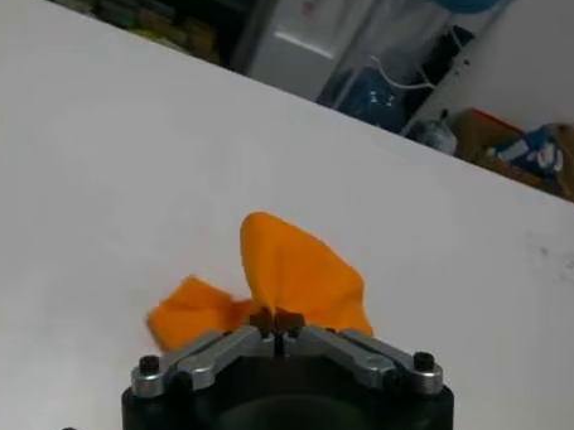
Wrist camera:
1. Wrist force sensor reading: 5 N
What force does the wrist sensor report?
The wrist sensor reports a force of 5 N.
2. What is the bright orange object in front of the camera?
It appears to be a piece of soft fabric, such as a cloth.
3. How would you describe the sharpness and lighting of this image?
The image is somewhat soft and low in detail, with rather dim lighting.
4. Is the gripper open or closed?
Closed or nearly closed.
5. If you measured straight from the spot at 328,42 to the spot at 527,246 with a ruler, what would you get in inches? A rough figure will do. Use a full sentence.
Taking depth into account, the spot at 328,42 and the spot at 527,246 are 45 inches apart.
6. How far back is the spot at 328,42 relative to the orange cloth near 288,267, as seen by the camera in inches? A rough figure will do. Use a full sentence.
The spot at 328,42 sits deeper in the scene than the orange cloth near 288,267, by 50 inches.
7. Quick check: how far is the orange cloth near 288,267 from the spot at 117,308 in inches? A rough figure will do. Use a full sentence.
distance from the orange cloth near 288,267 to the spot at 117,308 is roughly 5 inches
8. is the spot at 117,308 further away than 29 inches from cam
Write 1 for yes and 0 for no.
0
